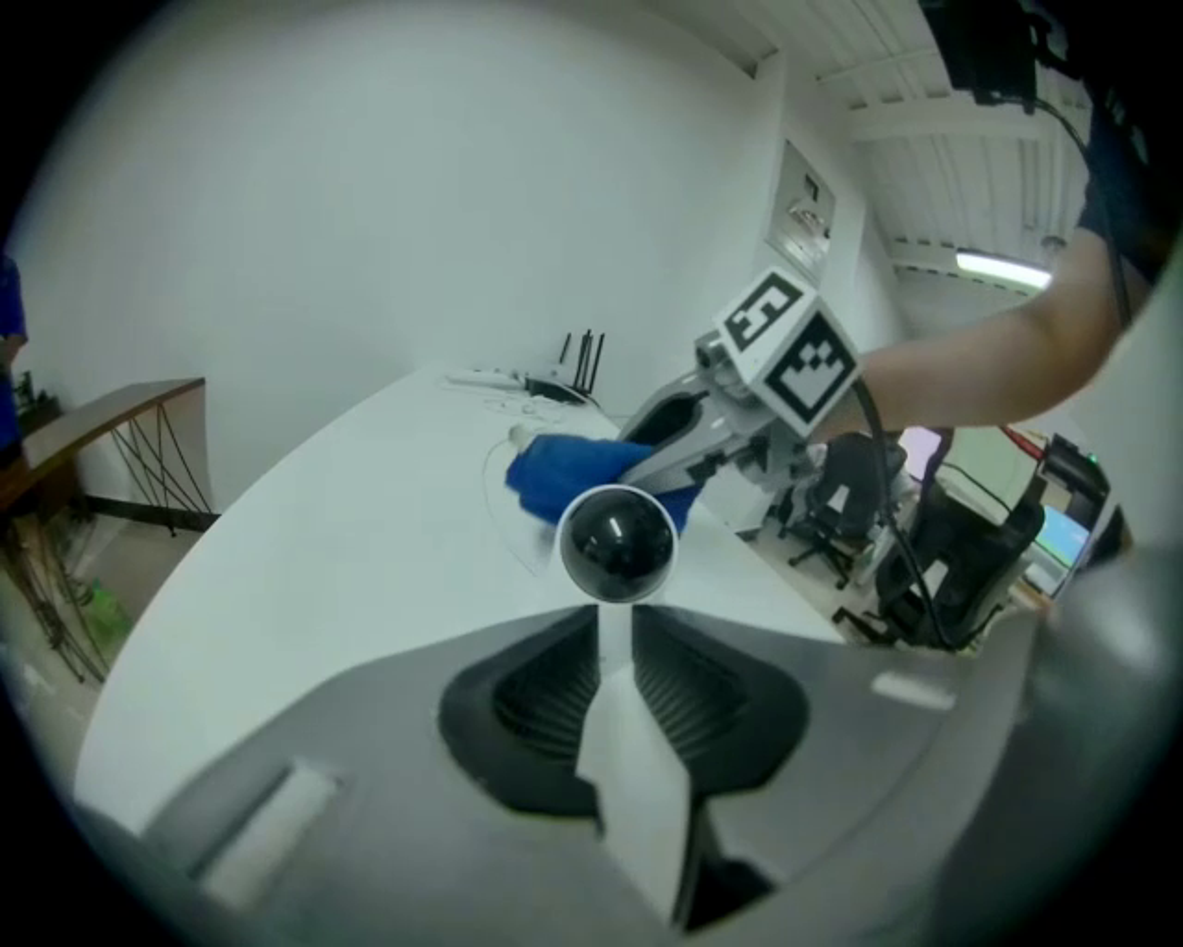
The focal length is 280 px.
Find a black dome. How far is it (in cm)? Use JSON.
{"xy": [618, 542], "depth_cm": 13.0}
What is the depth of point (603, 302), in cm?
91.3
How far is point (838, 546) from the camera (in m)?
1.593
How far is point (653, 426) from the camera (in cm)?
24.1
